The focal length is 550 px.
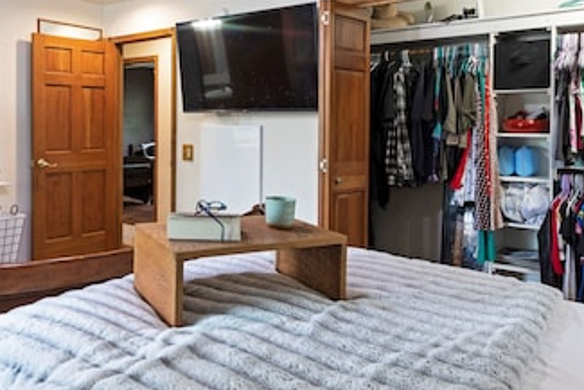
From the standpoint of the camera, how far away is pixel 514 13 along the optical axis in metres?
3.92

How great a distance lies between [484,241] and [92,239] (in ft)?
9.83

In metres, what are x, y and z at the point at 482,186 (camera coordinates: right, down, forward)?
(1.23, -0.08, 3.82)

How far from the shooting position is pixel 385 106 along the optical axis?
397 cm

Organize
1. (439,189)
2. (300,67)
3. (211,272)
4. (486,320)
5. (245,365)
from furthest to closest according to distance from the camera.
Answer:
1. (439,189)
2. (300,67)
3. (211,272)
4. (486,320)
5. (245,365)

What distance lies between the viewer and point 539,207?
3808mm

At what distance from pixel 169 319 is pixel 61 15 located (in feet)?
12.4

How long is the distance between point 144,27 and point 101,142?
1049 mm

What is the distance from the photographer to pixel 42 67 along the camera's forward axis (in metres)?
3.90

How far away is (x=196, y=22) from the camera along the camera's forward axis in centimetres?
378

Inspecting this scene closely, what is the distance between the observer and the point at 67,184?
4.28 m

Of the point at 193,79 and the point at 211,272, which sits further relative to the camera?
the point at 193,79

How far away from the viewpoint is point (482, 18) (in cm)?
374

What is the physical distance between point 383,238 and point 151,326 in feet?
11.0

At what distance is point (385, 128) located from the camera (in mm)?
3997

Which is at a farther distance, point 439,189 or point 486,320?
point 439,189

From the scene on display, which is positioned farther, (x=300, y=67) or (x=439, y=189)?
(x=439, y=189)

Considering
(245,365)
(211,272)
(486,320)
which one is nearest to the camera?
(245,365)

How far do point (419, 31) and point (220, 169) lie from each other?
1.78 metres

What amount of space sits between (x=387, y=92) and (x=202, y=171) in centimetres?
152

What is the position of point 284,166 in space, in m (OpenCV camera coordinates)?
(-0.06, -0.21, 3.73)

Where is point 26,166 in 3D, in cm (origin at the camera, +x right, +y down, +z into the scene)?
(-211, -23, 411)

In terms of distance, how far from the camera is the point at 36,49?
3852 mm
